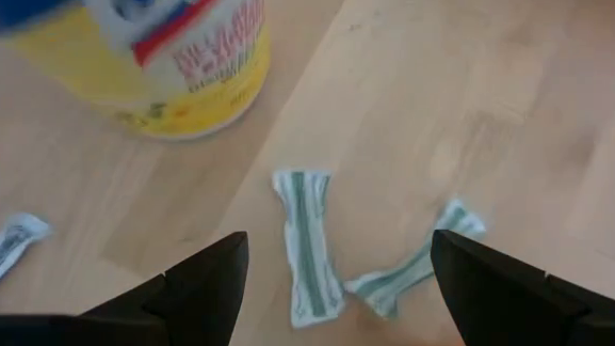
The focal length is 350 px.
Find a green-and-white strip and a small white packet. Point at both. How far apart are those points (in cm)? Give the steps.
Green-and-white strip: at (300, 186), depth ~ 20.1 cm
Small white packet: at (25, 230), depth ~ 18.4 cm
Gap across the image ~ 15.0 cm
Depth gap = 20.1 - 18.4 = 1.7 cm
Total distance = sqrt(gap across the image**2 + depth gap**2) = sqrt(15.0**2 + 1.7**2) = 15.1 cm
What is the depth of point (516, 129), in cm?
22.2
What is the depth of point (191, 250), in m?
0.19
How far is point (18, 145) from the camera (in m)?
0.19
